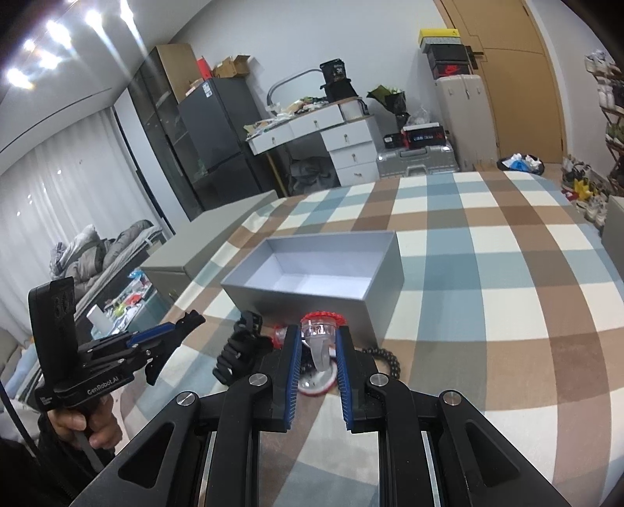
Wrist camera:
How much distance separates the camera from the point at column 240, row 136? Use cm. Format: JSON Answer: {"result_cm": 171.0}
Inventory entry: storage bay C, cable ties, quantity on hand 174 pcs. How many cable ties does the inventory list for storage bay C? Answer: 174 pcs
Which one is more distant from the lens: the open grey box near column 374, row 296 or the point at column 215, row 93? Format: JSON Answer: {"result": "point at column 215, row 93"}
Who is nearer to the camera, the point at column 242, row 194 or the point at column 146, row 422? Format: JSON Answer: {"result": "point at column 146, row 422"}
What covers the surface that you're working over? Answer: A checked tablecloth.
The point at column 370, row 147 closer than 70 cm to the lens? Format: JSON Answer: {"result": false}
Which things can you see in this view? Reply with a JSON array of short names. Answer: ["open box", "checked tablecloth", "clear and red item", "black beaded item", "black hand-held gripper", "person's hand", "white desk with drawers", "silver case", "brown door", "shoe rack", "curtain", "ceiling lights"]
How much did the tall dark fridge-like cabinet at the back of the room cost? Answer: Can't tell from the photo.
